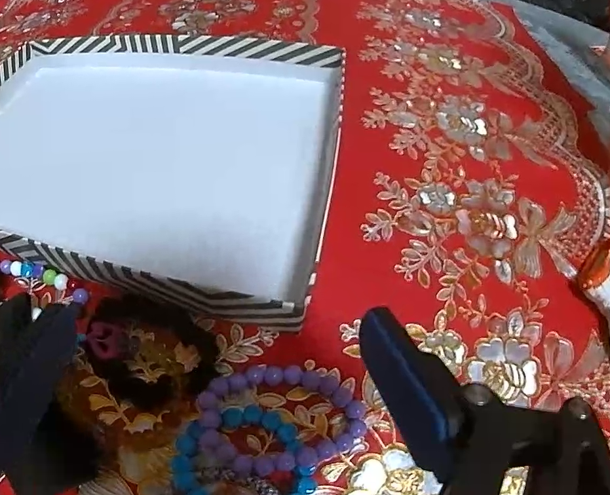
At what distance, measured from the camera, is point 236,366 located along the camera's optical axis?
0.191m

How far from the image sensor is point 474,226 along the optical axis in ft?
0.818

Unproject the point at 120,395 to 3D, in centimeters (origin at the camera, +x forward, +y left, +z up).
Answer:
(17.5, 8.7, -7.7)

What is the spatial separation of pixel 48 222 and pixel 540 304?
0.322m

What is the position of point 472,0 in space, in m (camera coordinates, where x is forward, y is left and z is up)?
(0.467, -0.265, 0.337)

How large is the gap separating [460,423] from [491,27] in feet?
1.716

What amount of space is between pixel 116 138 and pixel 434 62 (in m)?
0.311

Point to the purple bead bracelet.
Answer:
(285, 408)

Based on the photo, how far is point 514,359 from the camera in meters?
0.200

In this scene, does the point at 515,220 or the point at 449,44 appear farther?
the point at 449,44

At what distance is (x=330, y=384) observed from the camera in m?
0.185

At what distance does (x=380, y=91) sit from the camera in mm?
325

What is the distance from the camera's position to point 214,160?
264 mm

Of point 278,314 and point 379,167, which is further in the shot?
point 379,167

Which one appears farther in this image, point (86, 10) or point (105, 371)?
point (86, 10)

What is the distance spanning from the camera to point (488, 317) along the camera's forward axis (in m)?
0.214

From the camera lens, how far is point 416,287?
0.729 feet

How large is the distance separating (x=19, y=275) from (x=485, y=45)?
50.9 cm
